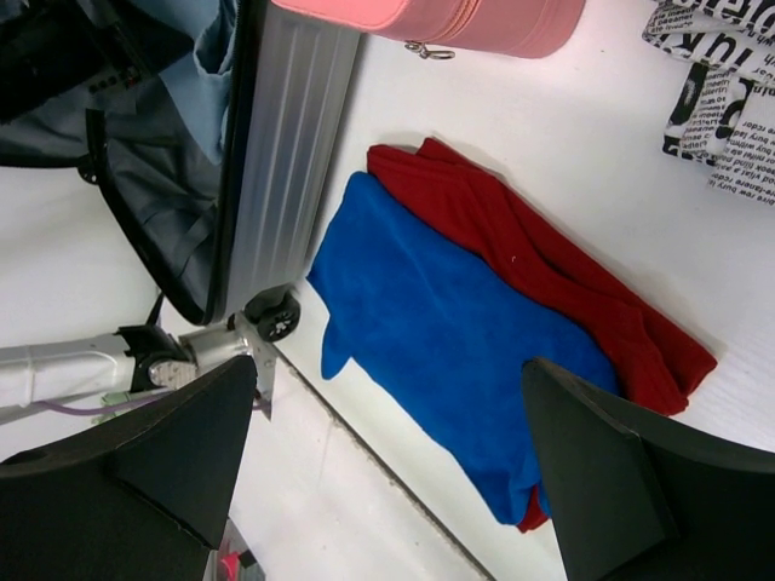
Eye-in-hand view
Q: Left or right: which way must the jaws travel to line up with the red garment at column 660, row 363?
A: right
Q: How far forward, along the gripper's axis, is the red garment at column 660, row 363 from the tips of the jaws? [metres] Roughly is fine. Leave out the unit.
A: 0.06
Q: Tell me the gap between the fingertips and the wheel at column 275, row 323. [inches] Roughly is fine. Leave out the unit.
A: 17
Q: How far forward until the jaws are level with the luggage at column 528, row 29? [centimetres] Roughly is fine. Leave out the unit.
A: 19
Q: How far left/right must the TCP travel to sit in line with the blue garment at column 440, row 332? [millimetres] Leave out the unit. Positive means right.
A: 39
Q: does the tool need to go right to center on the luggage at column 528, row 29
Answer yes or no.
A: Yes
